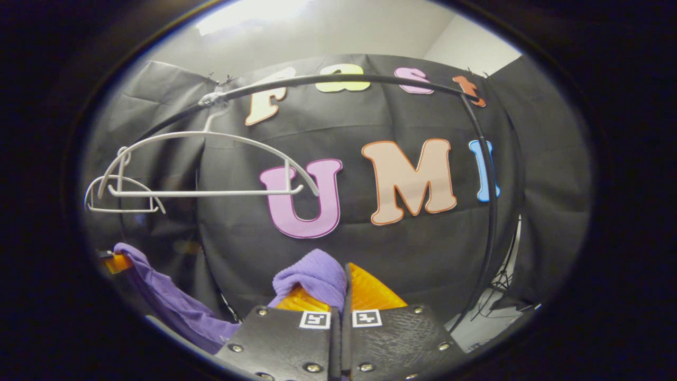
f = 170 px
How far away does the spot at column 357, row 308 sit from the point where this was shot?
Roughly 7.5 cm.
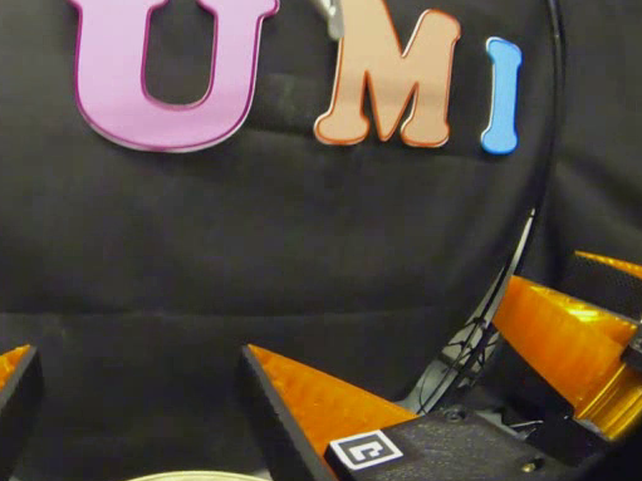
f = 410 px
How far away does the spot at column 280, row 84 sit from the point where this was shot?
Roughly 56.1 cm.
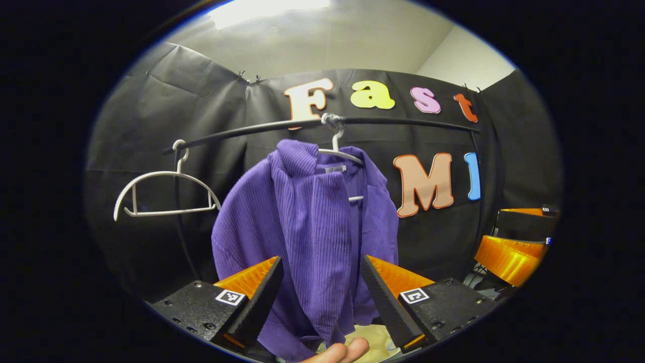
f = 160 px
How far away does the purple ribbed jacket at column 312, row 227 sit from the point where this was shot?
Roughly 17.0 cm.
